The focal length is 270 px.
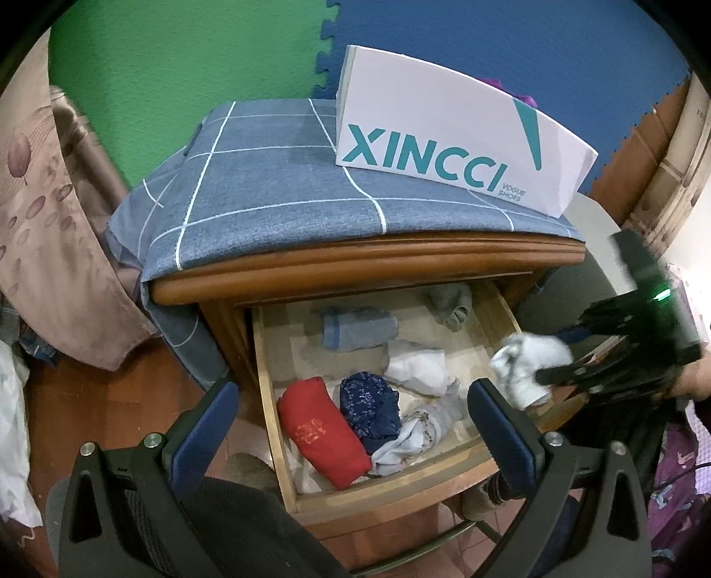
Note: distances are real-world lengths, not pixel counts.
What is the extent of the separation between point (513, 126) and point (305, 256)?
0.224m

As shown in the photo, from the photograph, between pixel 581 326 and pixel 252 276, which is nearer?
pixel 252 276

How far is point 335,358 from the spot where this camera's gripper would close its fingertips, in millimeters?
238

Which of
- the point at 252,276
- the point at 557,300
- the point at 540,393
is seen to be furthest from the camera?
the point at 557,300

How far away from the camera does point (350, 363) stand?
364 mm

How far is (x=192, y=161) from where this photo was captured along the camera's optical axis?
8.27 inches

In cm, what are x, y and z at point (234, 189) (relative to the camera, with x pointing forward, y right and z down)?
(18.1, -9.0, -8.5)

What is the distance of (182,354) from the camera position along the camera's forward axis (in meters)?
0.228

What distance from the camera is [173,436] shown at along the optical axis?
0.066 m

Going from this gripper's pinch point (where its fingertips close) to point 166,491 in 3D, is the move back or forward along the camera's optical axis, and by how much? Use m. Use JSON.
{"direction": "back", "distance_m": 0.086}

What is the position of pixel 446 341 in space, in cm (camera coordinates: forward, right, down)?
(41.3, 14.8, 6.3)

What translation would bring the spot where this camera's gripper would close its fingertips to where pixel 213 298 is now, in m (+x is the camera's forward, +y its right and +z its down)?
(0.026, -0.088, -0.037)

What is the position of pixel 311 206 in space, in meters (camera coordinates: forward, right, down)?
(0.167, -0.027, -0.061)

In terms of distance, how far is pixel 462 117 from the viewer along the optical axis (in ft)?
0.606

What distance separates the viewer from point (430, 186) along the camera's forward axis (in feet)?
0.764

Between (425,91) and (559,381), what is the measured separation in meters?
0.274

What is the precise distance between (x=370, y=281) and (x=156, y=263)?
0.469ft

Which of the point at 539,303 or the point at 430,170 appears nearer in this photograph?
the point at 430,170

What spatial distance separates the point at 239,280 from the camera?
0.155 meters

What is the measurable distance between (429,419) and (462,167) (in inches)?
11.23

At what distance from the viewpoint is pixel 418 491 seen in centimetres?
18.1

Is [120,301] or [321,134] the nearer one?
[321,134]

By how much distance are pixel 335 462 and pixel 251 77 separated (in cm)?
62.5

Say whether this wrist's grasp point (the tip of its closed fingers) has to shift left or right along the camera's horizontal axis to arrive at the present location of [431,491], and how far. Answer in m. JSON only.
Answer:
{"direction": "right", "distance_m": 0.065}

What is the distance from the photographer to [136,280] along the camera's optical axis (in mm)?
405

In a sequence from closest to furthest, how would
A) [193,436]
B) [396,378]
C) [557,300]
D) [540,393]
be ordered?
[193,436] < [540,393] < [396,378] < [557,300]

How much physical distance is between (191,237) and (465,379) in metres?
0.392
